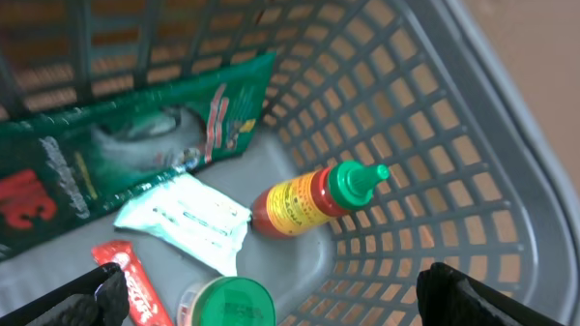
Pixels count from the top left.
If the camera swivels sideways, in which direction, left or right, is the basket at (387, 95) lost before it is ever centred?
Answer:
left
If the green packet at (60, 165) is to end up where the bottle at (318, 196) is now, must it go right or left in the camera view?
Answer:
right
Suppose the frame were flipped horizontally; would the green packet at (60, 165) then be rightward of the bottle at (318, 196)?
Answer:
yes
